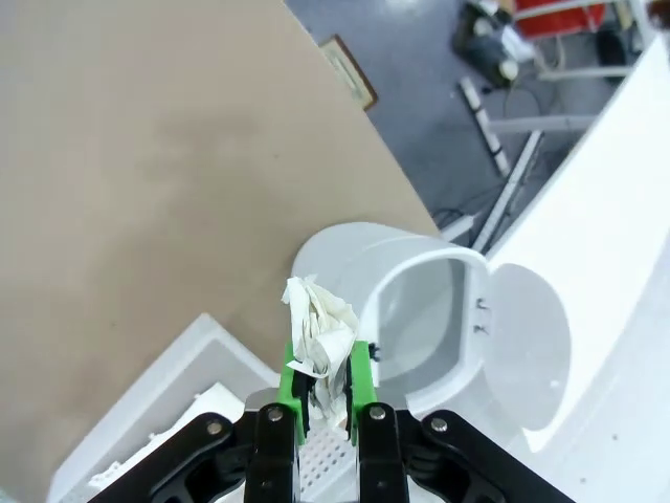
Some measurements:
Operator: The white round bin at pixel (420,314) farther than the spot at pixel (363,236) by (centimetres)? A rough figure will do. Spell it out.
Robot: Seven centimetres
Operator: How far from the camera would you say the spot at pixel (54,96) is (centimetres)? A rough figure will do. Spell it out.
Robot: Twenty-three centimetres
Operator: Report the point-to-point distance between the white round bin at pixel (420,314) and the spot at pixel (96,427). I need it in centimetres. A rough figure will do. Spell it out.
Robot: Thirty-five centimetres
